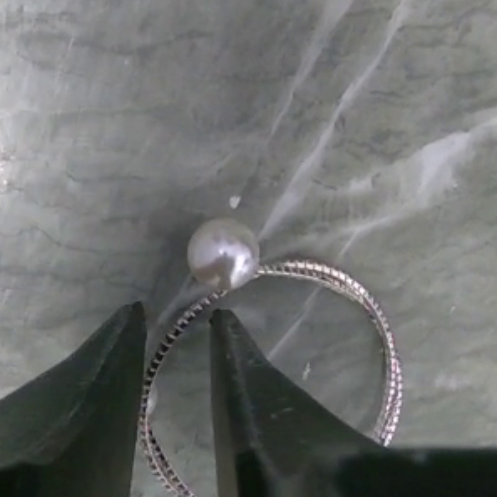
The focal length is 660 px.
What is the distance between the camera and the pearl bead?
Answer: 144 mm.
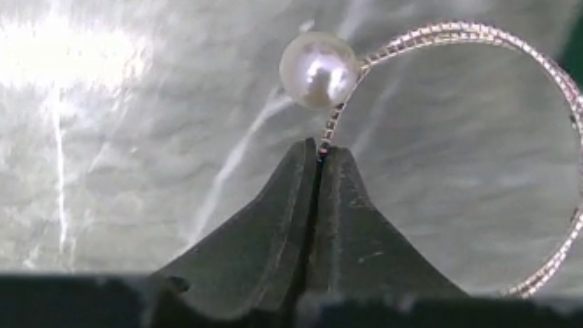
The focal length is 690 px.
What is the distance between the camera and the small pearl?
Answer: 130 mm.
